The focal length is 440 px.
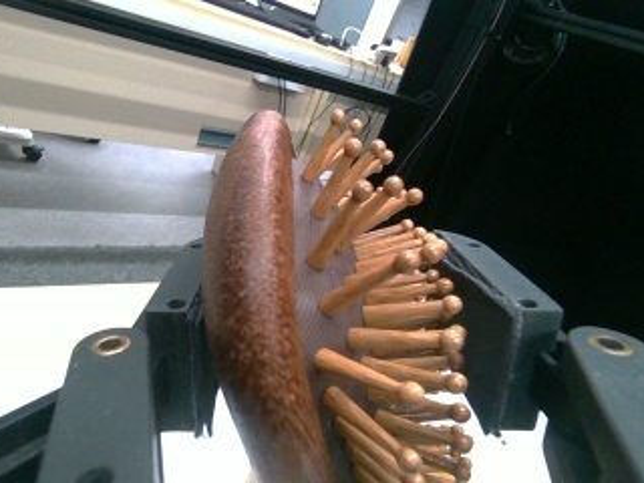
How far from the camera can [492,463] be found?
0.333 metres

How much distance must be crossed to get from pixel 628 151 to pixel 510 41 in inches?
16.99

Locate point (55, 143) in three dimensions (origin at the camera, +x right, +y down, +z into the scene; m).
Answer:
(-1.101, -0.404, 1.696)

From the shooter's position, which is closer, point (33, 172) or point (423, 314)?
point (423, 314)

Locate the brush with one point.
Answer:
[260, 323]

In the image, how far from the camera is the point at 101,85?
1.109m

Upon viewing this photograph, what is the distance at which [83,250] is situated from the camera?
1256 mm

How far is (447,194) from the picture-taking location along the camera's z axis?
1481mm

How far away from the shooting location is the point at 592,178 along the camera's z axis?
1182 mm

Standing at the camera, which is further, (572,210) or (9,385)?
(572,210)

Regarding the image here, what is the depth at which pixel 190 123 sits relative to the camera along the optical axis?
4.283 ft

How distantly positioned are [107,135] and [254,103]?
45.3 cm

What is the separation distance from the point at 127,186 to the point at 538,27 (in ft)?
4.781

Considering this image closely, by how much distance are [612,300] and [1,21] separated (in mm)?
1600

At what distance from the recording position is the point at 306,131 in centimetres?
152.2

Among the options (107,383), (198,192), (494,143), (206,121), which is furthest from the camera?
(198,192)

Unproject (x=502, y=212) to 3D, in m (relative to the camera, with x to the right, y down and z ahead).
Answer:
(0.547, -0.090, 1.386)

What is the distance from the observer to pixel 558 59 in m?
1.251
